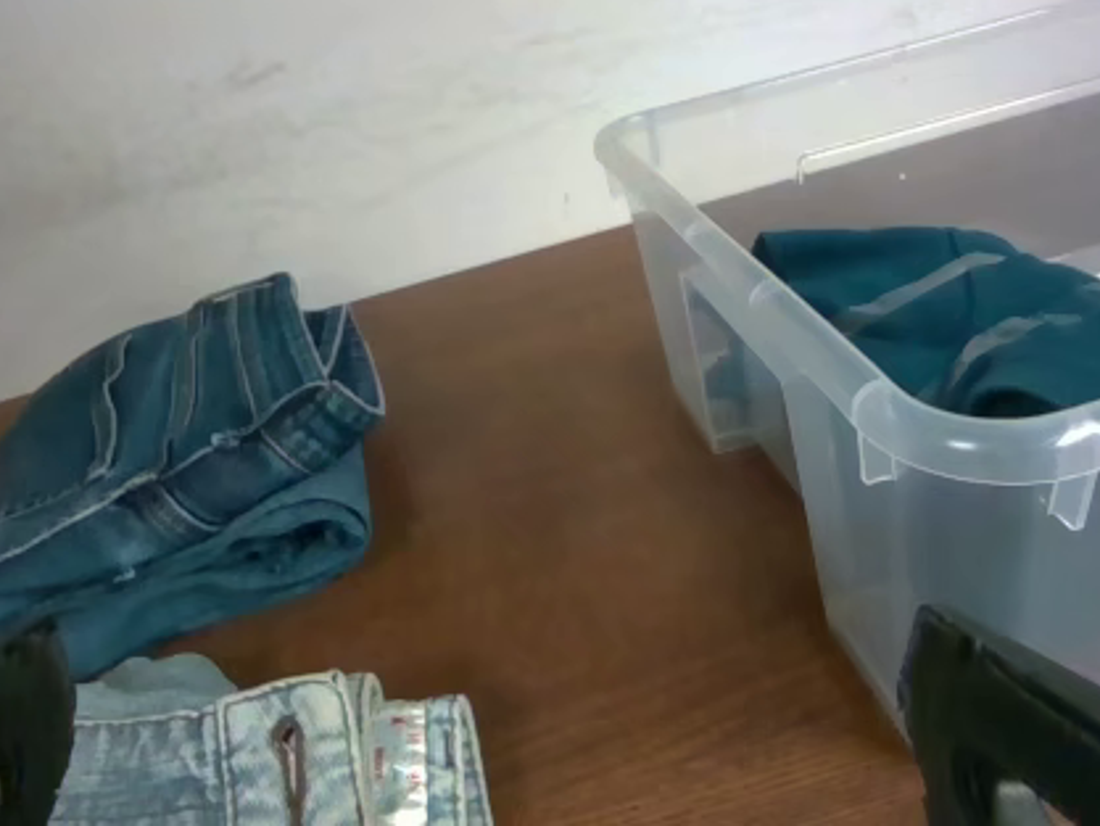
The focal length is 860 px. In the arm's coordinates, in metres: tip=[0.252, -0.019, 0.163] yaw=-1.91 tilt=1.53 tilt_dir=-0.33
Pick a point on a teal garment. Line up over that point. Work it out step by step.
Teal garment: pixel (1003, 336)
Spot straight below the gripper: below the picture
Error right in the picture ≈ 0.151 m
Error up in the picture ≈ 0.182 m
Picture right, in the arm's axes = (cos(yaw), sin(yaw)) = (cos(-1.91), sin(-1.91)) = (-0.333, -0.943)
Picture up, in the arm's axes = (-sin(yaw), cos(yaw)) = (0.943, -0.333)
Move = error right × picture right + error up × picture up = 0.151 × (-0.333, -0.943) + 0.182 × (0.943, -0.333) = (0.121, -0.203) m
New position = tip + move = (0.252, -0.019) + (0.121, -0.203) = (0.373, -0.222) m
Distance to move = √(0.121² + (-0.203)²) = 0.236 m
Lined up already (within 0.02 m)? 0.236 ≥ 0.02, so no
